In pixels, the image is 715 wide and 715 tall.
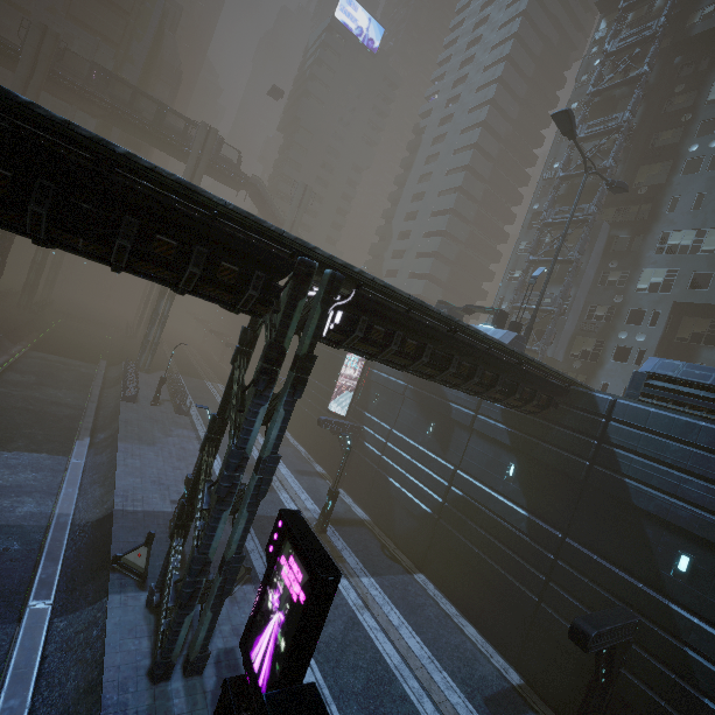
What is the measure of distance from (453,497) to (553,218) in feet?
88.5

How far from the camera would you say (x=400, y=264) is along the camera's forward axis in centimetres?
5439

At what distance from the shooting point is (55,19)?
4557cm

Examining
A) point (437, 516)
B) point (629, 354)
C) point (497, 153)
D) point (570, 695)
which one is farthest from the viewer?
point (497, 153)

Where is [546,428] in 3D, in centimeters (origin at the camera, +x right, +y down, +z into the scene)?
(858, 323, 1696)

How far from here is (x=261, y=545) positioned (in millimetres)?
17676

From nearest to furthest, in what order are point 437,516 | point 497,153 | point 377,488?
1. point 437,516
2. point 377,488
3. point 497,153

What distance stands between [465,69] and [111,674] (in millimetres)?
71191

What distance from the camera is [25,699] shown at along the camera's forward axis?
903cm

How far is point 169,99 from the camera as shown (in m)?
67.8

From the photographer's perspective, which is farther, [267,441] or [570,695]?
[570,695]

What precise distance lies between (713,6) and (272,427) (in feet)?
148

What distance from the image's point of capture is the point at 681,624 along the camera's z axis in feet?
39.0

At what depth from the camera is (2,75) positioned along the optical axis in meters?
48.5

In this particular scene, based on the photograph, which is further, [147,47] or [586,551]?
[147,47]

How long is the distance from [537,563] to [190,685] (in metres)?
13.3

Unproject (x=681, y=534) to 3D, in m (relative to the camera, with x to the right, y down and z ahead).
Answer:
(10.94, 5.98, 12.61)

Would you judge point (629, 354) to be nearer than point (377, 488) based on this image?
No

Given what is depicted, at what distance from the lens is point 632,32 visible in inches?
1259

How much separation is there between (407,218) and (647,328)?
37.9m

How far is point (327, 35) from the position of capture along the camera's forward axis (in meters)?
65.5

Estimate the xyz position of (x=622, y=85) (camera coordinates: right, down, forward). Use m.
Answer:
(22.61, -23.22, 31.73)

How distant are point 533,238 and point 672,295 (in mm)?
12641
